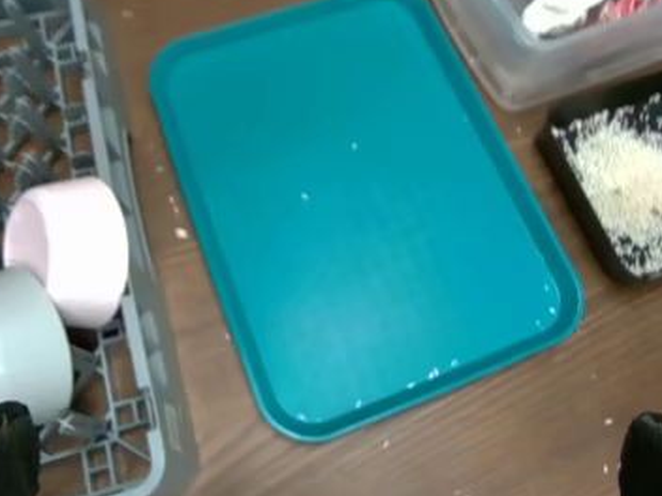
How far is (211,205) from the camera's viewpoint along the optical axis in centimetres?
56.6

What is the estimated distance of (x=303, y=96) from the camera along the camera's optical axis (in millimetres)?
606

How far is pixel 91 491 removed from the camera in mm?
475

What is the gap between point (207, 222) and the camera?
55.6 centimetres

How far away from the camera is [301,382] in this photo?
0.520 metres

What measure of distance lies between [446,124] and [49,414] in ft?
1.407

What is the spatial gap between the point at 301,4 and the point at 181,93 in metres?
0.156

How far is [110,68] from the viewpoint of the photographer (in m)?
0.569

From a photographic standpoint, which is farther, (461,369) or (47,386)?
(461,369)

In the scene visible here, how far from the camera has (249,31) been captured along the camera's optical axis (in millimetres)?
620

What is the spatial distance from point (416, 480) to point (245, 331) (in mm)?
186

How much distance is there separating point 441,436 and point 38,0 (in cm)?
55.8

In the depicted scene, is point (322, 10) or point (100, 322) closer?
point (100, 322)

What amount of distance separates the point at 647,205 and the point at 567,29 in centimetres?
19.9

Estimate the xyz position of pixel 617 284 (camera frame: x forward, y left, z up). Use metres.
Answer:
(0.563, -0.265, -0.034)

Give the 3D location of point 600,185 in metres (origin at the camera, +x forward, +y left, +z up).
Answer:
(0.590, -0.263, 0.062)

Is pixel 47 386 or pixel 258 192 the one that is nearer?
pixel 47 386

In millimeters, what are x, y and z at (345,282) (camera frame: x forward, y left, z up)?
(549, -13, -31)

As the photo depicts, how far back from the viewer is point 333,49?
24.62 inches

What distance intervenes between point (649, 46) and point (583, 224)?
21.9 cm

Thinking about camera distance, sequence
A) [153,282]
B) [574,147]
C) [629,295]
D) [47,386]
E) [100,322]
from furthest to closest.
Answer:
[574,147] > [629,295] > [153,282] > [100,322] > [47,386]

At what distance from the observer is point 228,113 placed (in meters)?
0.596

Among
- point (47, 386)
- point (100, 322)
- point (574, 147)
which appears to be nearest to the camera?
point (47, 386)
